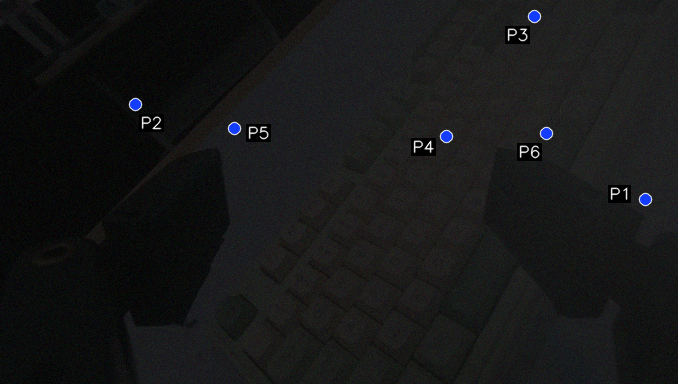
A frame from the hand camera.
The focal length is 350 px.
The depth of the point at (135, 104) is 57.0 inches.
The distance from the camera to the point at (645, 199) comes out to 6.6 inches.
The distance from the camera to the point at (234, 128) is 16.0 inches.
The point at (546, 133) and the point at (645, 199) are 2.1 inches apart.
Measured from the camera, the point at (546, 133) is 7.2 inches away.
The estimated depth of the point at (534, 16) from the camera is 9.4 inches.
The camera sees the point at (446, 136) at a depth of 8.2 inches.
